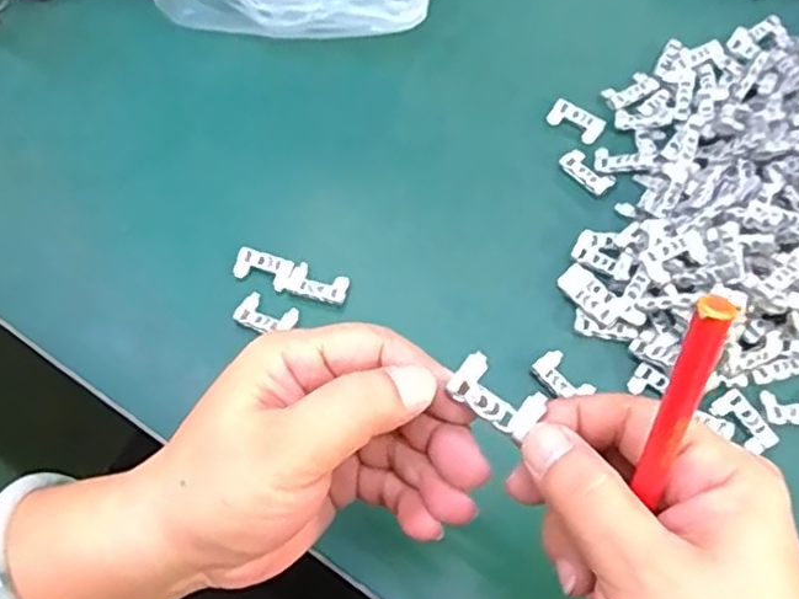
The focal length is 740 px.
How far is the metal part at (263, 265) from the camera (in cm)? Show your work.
Opposite edges: (235, 260), (289, 278)
Actual size ≈ 3.0 cm
Size in pixels = √((289 − 235)² + (278 − 260)²) = 57 px
Distance from the camera = focal length × actual size / size in pixels = 740 × 3.0 / 57 = 38.9 cm
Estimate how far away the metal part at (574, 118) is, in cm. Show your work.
Opposite edges: (551, 108), (600, 135)
Actual size ≈ 3.2 cm
Size in pixels = √((600 − 551)² + (135 − 108)²) = 56 px
Distance from the camera = focal length × actual size / size in pixels = 740 × 3.2 / 56 = 42.3 cm
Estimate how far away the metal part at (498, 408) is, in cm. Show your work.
Opposite edges: (456, 369), (537, 423)
Actual size ≈ 3.1 cm
Size in pixels = √((537 − 456)² + (423 − 369)²) = 97 px
Distance from the camera = focal length × actual size / size in pixels = 740 × 3.1 / 97 = 23.6 cm
